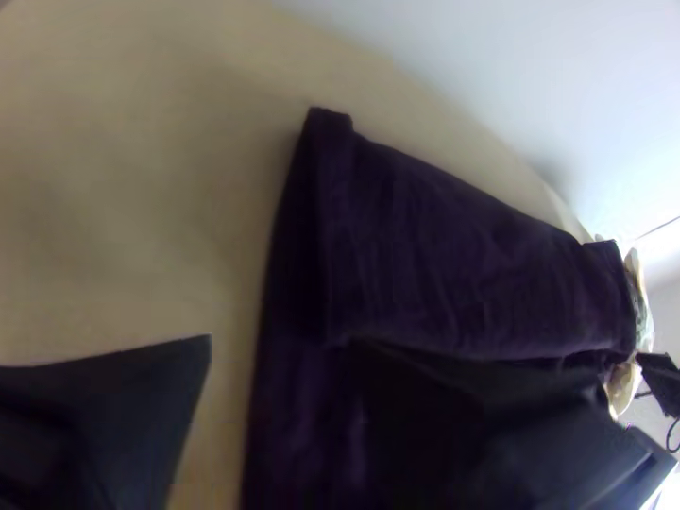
> How far off is pixel 170,201 from whoever took this picture in centimetres?
13.8 cm
> How far off is pixel 230,278 from whoever took this picture in centimetres?
14.3 cm
> How far off is pixel 231,164 from whoever took this picture in centimetres?
16.2 cm
> How far off is pixel 441,38 from whoever took this picture in centimetres?
37.9 cm
> How far off is pixel 234,258 from whoever took this picture in centimetres?
14.7 cm
